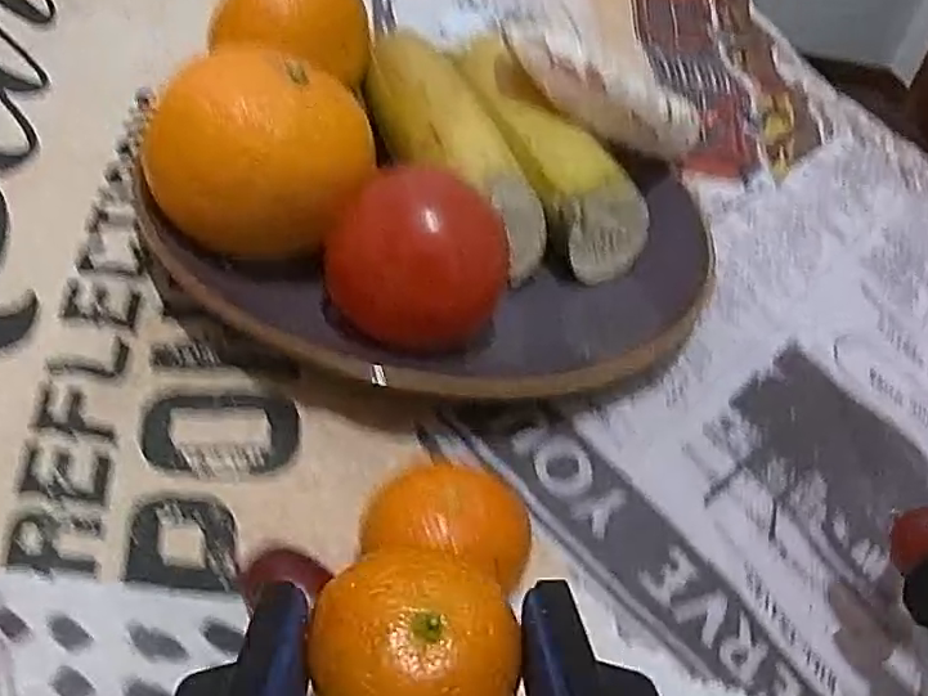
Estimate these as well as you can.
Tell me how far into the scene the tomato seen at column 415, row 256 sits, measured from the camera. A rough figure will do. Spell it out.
Nineteen centimetres.
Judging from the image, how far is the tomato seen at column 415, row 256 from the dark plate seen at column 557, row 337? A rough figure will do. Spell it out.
Six centimetres.
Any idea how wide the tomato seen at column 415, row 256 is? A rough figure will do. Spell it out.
Five centimetres.
